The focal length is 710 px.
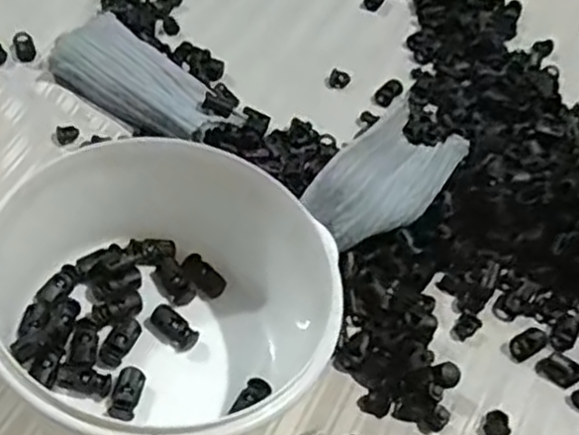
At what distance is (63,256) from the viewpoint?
0.372 metres

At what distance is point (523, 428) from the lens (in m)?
0.388

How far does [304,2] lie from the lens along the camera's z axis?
2.003ft

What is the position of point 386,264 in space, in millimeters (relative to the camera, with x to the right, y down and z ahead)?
(53, 28, 418)

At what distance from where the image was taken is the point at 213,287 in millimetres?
386

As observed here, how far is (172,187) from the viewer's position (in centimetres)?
37.3

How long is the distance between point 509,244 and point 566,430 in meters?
0.110

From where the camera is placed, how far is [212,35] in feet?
1.824

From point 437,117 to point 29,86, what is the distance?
0.282 m

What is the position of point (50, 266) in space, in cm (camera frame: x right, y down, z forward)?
(-12.9, 2.5, 36.7)

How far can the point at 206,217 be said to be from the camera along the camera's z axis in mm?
385

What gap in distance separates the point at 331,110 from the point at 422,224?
128 millimetres

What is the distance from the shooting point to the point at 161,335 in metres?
0.366

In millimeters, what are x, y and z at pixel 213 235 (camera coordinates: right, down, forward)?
(-43, 10, 391)

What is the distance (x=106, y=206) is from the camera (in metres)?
0.368
